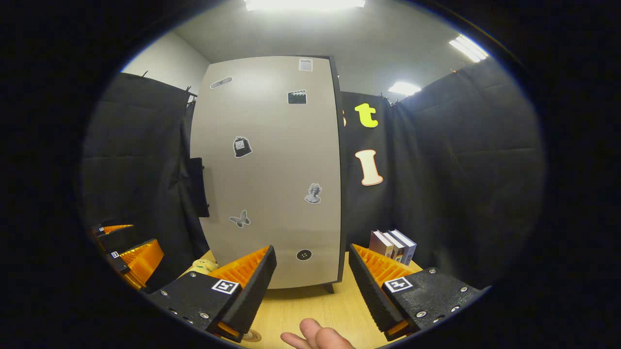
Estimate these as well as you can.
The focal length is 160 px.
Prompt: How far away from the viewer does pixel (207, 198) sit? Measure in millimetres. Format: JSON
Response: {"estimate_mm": 308}

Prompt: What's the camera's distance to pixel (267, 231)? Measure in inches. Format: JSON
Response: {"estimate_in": 13.9}

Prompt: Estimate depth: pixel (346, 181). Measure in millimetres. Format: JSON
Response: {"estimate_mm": 379}

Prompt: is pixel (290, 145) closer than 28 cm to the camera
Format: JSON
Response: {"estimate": false}

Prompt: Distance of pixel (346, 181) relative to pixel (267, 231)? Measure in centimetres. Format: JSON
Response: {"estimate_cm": 24.3}

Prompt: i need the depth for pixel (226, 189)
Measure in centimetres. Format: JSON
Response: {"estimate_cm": 32.0}

